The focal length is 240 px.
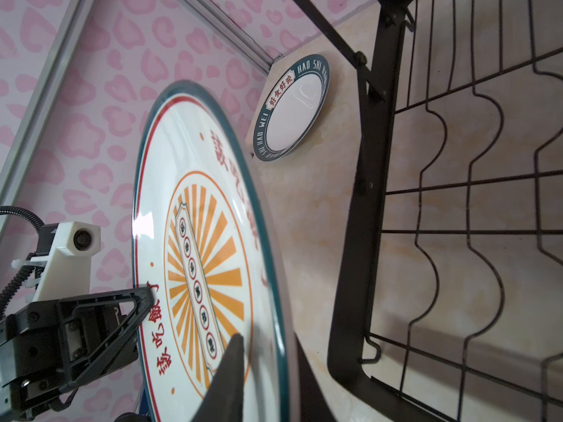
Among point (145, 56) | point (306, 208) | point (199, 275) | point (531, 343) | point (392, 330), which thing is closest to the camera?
point (199, 275)

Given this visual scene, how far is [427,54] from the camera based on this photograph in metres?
0.283

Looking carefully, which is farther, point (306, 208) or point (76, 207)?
point (76, 207)

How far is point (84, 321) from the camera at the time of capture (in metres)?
0.185

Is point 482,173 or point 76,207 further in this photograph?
point 76,207

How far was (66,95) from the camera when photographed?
0.448 metres

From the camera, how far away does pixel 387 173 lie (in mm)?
240

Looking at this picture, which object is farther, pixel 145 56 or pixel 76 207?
pixel 145 56

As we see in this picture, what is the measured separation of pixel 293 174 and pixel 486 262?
278 mm

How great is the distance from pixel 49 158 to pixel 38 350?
0.455 m

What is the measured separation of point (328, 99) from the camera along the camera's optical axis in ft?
1.345

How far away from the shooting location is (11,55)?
394 mm

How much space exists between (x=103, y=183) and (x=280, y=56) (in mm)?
542

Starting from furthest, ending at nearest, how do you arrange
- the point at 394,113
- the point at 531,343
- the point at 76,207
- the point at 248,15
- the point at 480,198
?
the point at 248,15, the point at 76,207, the point at 394,113, the point at 480,198, the point at 531,343

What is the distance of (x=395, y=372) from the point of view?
0.707ft

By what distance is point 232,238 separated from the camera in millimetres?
100

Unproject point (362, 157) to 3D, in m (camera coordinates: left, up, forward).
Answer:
(-0.070, 0.044, 0.216)

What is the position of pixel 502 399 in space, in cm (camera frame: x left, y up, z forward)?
(-14.4, -11.5, 16.7)

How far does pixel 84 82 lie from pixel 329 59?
50.1 centimetres

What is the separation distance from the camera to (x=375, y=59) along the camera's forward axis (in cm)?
24.7

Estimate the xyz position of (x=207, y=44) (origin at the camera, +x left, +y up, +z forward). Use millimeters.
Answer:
(192, 402, 596)

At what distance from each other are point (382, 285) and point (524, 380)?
0.336 ft

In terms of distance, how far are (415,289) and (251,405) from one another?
0.191m
